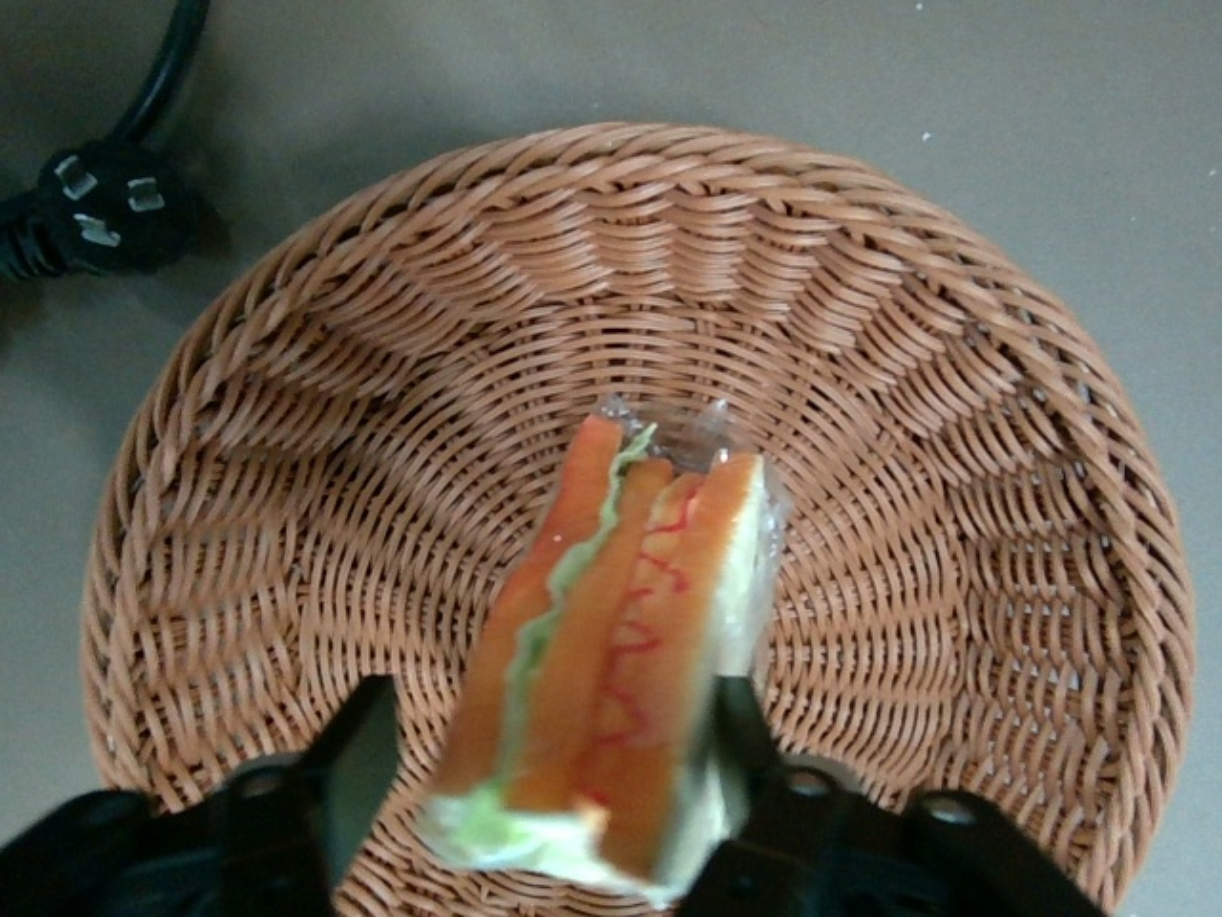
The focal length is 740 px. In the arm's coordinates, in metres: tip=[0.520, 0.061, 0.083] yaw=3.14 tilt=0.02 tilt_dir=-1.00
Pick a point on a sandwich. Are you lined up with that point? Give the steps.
Sandwich: at (621, 660)
Spot straight below the gripper: (561, 705)
Error right in the picture ≈ 0.014 m
Error up in the picture ≈ 0.018 m
Picture right, in the arm's axes = (cos(yaw), sin(yaw)) = (cos(3.14), sin(3.14)) = (-1.000, 0.002)
Picture up, in the arm's axes = (-sin(yaw), cos(yaw)) = (-0.002, -1.000)
Move = error right · picture right + error up · picture up = 0.014 · (-1.000, 0.002) + 0.018 · (-0.002, -1.000) = (-0.014, -0.018) m
Target = tip + move = (0.520, 0.061) + (-0.014, -0.018) = (0.506, 0.043) m
Length of the move = √((-0.014)² + (-0.018)²) = 0.023 m
Lined up (within 0.02 m)? 0.023 ≥ 0.02, so no
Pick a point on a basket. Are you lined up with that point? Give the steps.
Basket: at (287, 497)
Spot straight below the gripper: (561, 705)
Error right in the picture ≈ -0.087 m
Error up in the picture ≈ 0.035 m
Picture right, in the arm's axes = (cos(yaw), sin(yaw)) = (cos(3.14), sin(3.14)) = (-1.000, 0.002)
Picture up, in the arm's axes = (-sin(yaw), cos(yaw)) = (-0.002, -1.000)
Move = error right · picture right + error up · picture up = -0.087 · (-1.000, 0.002) + 0.035 · (-0.002, -1.000) = (0.087, -0.035) m
Target = tip + move = (0.520, 0.061) + (0.087, -0.035) = (0.607, 0.026) m
Length of the move = √(0.087² + (-0.035)²) = 0.094 m
Lined up (within 0.02 m)? 0.094 ≥ 0.02, so no
